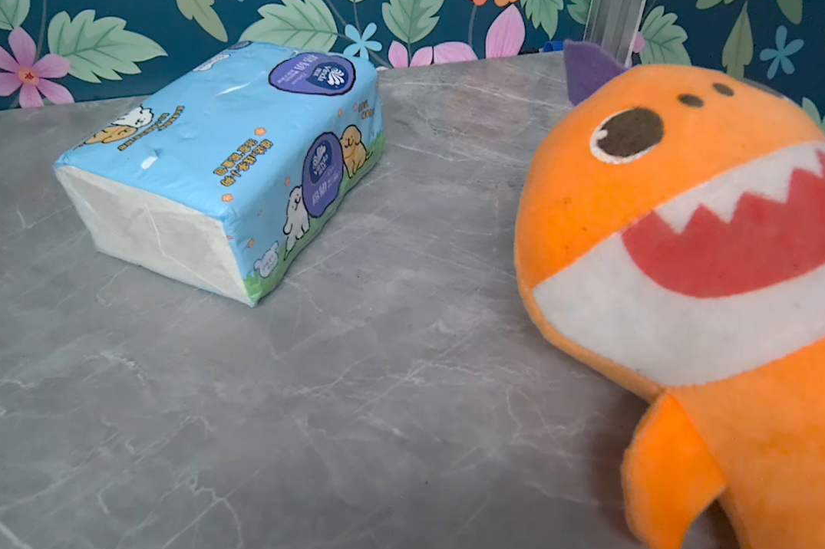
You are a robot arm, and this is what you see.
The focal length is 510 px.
If the orange plush shark drifted to the right in the image, would it gain clearance from the blue-and-white tissue pack?
[1] no
[2] yes
Answer: [2]
Mirror the photo across its vertical centre line. From the blue-and-white tissue pack, which way is the orange plush shark now, left or right?
[1] left
[2] right
Answer: [1]
